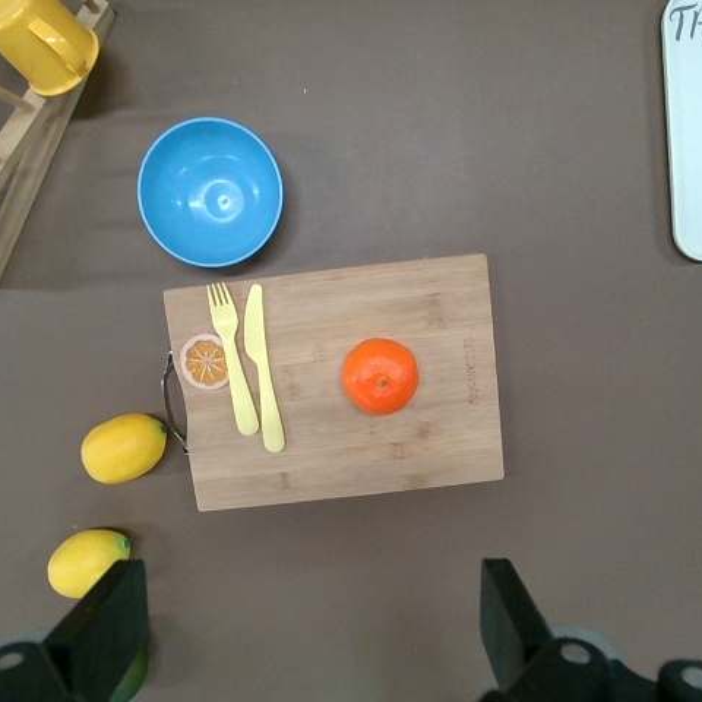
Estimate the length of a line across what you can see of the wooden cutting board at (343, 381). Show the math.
True size ≈ 32.2 cm
Opposite edges: (184, 399), (494, 366)
Apparent size = √((494 - 184)² + (399 - 366)²) = 312 px
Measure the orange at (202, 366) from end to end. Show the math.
True size ≈ 5.4 cm
Opposite edges: (199, 335), (205, 388)
Apparent size = √((205 - 199)² + (388 - 335)²) = 53 px
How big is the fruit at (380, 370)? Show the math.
True size ≈ 7.3 cm
Opposite edges: (380, 338), (380, 414)
Apparent size = 414 - 338 = 76 px
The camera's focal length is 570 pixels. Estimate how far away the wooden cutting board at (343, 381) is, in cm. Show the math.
Depth = focal length × true size / apparent size = 570 × 32.2 / 312 = 58.8 cm
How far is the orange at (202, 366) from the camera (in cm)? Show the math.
Depth = focal length × true size / apparent size = 570 × 5.4 / 53 = 58.1 cm
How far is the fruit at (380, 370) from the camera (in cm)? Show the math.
Depth = focal length × true size / apparent size = 570 × 7.3 / 76 = 54.8 cm
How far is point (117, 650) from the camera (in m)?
0.13
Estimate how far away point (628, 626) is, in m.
0.64
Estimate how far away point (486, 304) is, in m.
0.58
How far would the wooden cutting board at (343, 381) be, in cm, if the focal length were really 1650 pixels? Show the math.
Depth = focal length × true size / apparent size = 1650 × 32.2 / 312 = 170.3 cm
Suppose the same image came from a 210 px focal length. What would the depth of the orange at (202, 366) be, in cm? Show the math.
Depth = focal length × true size / apparent size = 210 × 5.4 / 53 = 21.4 cm
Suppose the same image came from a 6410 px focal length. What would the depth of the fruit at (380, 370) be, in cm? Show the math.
Depth = focal length × true size / apparent size = 6410 × 7.3 / 76 = 615.7 cm
